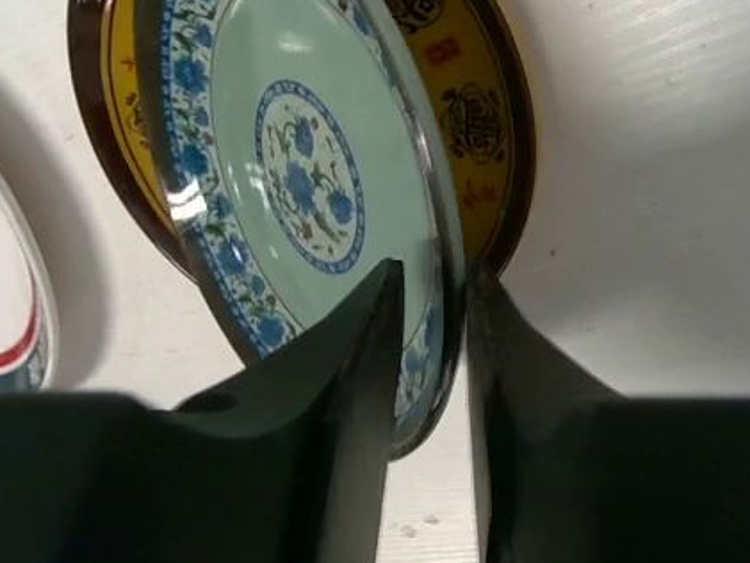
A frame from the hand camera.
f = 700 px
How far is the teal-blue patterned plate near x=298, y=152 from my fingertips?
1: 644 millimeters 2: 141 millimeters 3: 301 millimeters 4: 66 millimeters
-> 4
